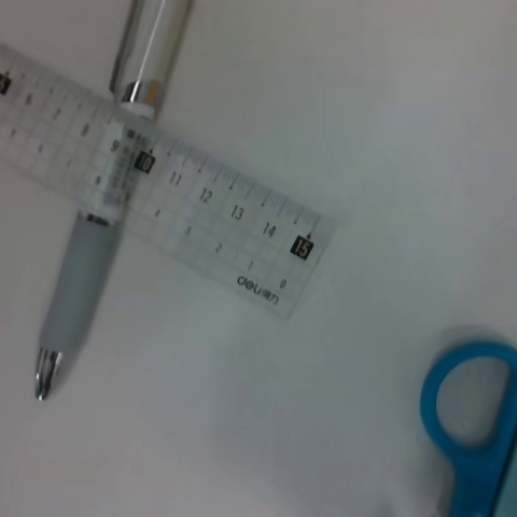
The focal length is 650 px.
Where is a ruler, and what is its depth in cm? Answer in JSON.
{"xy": [173, 205], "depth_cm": 18.5}
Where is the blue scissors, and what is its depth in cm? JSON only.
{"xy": [508, 421], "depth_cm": 17.6}
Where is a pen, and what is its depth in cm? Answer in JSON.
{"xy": [93, 259], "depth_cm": 18.5}
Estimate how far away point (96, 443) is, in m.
0.192
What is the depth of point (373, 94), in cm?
18.2
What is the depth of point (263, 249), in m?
0.183
